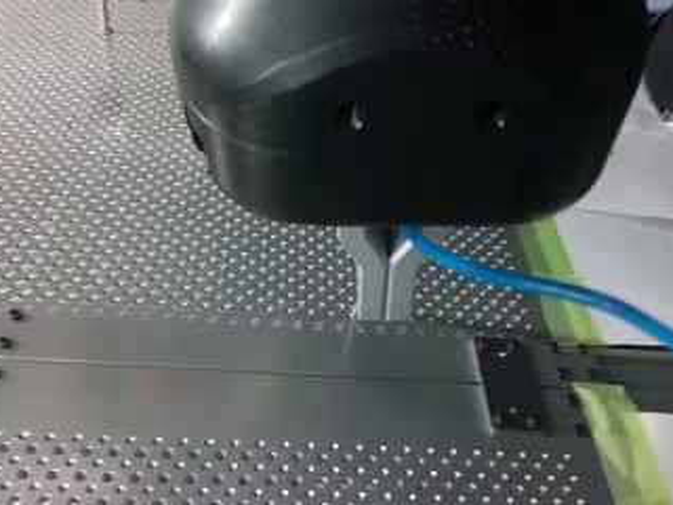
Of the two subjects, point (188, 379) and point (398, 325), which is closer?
point (188, 379)

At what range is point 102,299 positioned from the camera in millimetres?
588

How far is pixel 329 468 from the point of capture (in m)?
0.502

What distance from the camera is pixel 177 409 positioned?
1.706ft

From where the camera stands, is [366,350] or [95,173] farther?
[95,173]

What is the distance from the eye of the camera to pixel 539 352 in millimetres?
617

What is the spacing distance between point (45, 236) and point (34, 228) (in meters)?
0.016

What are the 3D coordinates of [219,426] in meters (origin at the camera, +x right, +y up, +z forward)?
(-0.095, -0.141, 0.514)

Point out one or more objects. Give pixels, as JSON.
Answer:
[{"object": "cable", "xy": [606, 304]}]

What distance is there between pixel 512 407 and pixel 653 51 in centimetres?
76.0

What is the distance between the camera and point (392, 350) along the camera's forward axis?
1.949ft

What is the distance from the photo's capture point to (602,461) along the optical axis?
1.779ft

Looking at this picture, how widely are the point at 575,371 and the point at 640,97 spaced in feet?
2.111

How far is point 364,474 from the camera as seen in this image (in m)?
0.502

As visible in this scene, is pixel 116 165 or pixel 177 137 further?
pixel 177 137

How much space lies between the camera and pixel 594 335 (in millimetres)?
643

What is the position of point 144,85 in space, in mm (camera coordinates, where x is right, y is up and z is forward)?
(-250, 217, 841)

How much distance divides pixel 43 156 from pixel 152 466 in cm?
40.0
